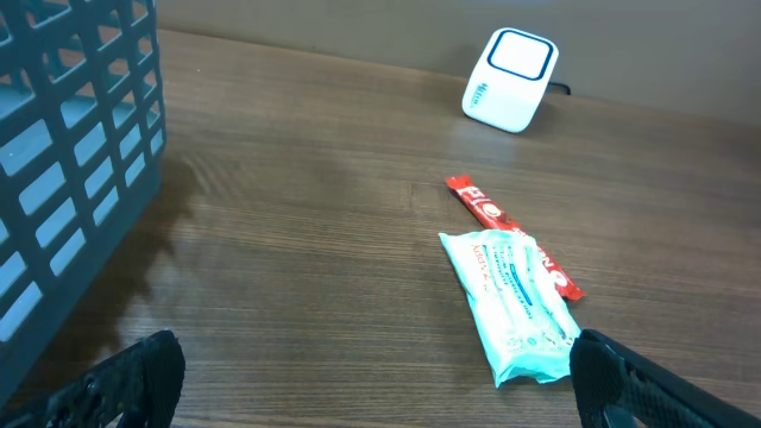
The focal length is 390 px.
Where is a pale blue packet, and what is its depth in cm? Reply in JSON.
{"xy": [527, 326], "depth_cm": 25.4}
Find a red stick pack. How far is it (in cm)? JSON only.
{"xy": [490, 214], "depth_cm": 35.1}
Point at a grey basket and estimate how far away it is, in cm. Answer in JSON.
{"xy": [83, 128], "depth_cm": 19.2}
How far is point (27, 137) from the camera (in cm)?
16.6
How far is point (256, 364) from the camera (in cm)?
23.0
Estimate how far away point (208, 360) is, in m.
0.227
